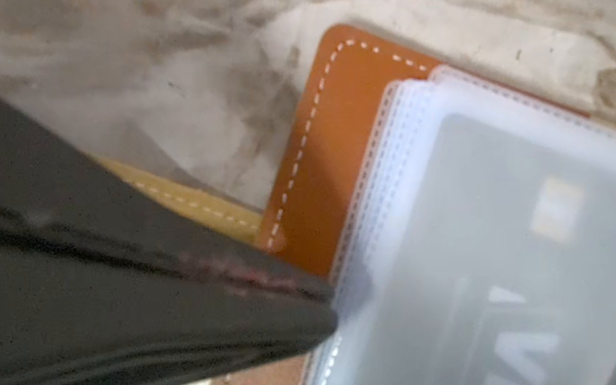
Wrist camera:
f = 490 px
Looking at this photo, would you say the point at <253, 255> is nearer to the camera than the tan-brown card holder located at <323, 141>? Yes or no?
yes
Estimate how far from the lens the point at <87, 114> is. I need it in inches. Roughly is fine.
5 inches or so.
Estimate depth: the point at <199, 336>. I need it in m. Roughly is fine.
Looks like 0.07 meters.
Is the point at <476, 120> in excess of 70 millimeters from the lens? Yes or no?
yes
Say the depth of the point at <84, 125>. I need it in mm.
Looks like 118 millimeters.
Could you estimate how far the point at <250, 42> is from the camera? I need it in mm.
111 millimeters from the camera.
